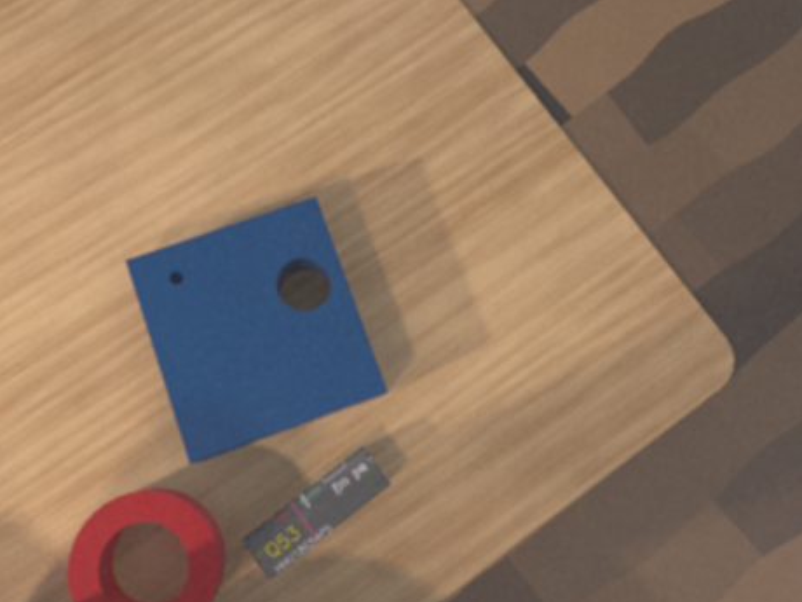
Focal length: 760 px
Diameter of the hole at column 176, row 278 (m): 0.005
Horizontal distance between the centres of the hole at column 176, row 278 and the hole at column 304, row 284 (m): 0.048
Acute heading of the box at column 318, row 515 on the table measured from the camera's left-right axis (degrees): 38
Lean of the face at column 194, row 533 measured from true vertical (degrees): 90
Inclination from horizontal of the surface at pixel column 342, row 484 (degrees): 0
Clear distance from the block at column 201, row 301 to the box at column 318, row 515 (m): 0.016
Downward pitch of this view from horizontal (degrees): 78
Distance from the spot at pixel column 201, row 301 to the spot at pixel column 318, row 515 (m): 0.090
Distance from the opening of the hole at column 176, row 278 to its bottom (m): 0.005
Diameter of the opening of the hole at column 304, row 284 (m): 0.021
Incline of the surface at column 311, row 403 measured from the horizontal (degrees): 0
